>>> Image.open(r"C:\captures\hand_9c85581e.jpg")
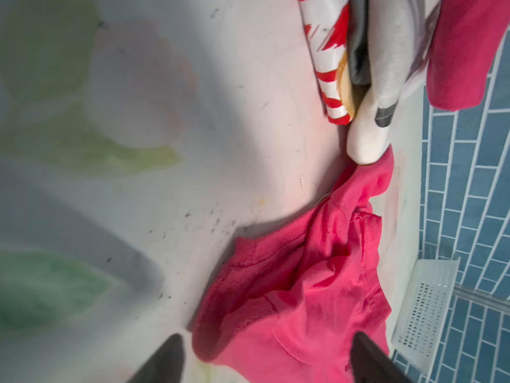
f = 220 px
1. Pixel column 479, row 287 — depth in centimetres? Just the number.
73.9
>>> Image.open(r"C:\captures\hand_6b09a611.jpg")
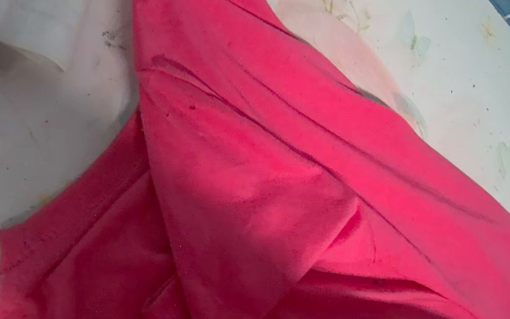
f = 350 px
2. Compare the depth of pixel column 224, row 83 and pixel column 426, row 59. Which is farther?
pixel column 426, row 59
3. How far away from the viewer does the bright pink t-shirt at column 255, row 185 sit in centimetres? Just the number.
20.8
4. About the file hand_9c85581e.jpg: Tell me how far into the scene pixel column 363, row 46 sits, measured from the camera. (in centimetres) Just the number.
15.0
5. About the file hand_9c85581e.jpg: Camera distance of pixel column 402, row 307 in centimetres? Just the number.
65.9
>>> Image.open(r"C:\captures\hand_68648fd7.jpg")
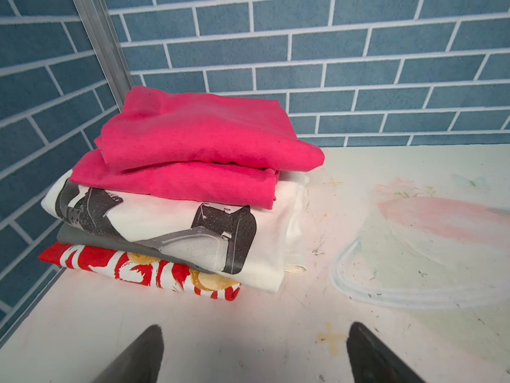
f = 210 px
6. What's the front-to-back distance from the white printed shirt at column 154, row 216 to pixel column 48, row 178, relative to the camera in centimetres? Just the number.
9.7
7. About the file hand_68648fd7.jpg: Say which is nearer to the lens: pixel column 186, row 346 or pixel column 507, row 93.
pixel column 186, row 346
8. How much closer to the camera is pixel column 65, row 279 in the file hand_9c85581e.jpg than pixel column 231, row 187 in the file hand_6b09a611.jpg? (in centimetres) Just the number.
11.6
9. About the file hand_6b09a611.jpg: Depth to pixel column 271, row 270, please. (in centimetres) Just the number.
19.8
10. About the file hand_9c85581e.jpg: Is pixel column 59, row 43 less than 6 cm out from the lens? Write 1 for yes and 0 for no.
0
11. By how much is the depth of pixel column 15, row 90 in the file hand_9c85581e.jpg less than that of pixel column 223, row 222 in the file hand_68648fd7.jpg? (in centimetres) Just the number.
13.3
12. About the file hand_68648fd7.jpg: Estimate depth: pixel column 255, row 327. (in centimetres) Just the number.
18.1
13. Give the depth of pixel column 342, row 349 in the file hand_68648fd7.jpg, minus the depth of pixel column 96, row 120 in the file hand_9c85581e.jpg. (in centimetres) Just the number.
8.1
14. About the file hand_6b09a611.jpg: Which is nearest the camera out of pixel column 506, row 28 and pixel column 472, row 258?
pixel column 472, row 258
